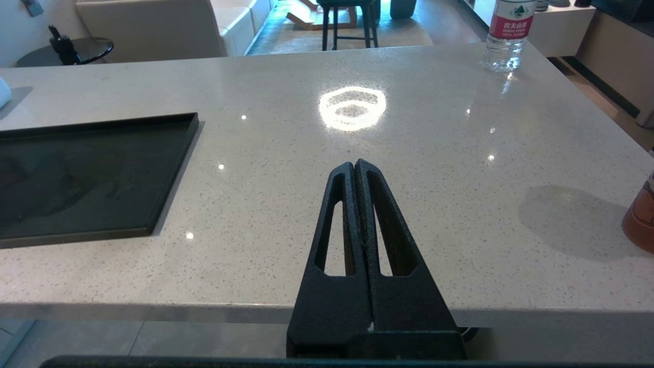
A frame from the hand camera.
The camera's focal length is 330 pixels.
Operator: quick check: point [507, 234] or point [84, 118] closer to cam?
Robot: Should be point [507, 234].
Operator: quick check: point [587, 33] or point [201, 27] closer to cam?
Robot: Should be point [201, 27].
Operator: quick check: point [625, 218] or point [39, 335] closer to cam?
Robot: Should be point [625, 218].
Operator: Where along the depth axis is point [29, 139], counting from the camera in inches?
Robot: Its depth is about 20.9 in.
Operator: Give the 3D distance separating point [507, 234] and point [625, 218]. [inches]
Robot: The distance is about 4.5 in.
